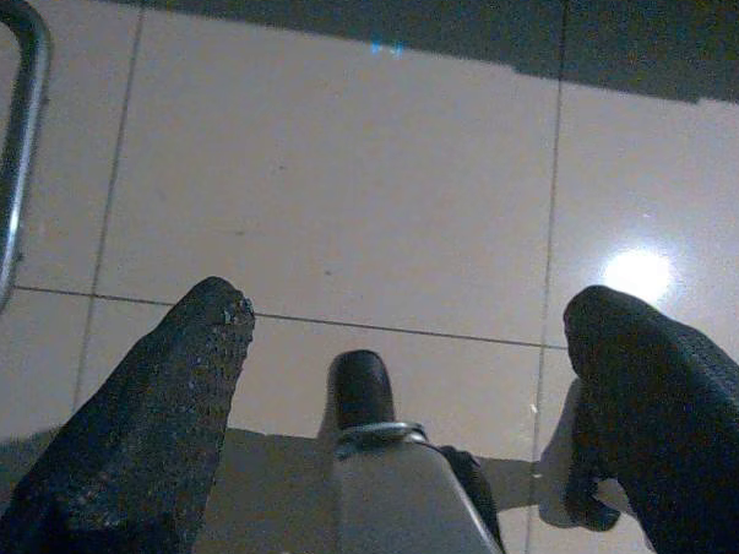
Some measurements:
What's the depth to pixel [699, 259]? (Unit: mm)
662 mm

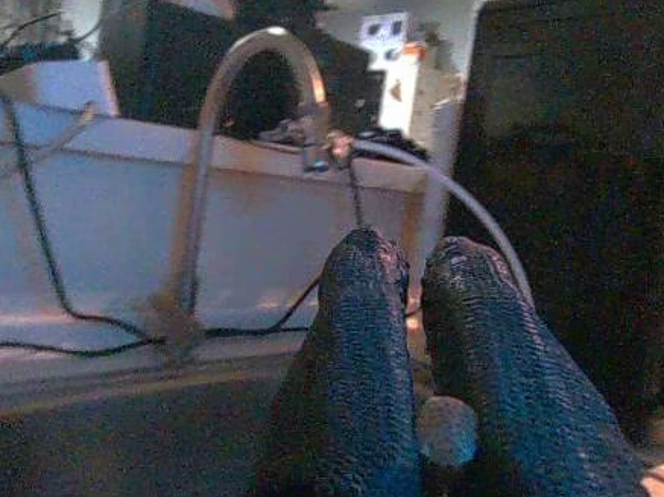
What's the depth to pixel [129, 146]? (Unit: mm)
578 mm

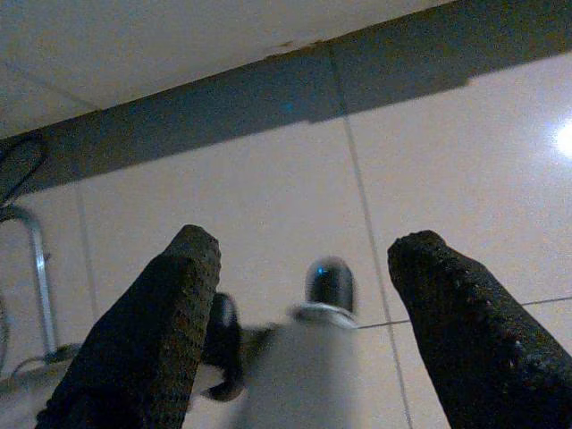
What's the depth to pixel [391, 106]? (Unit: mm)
601 mm

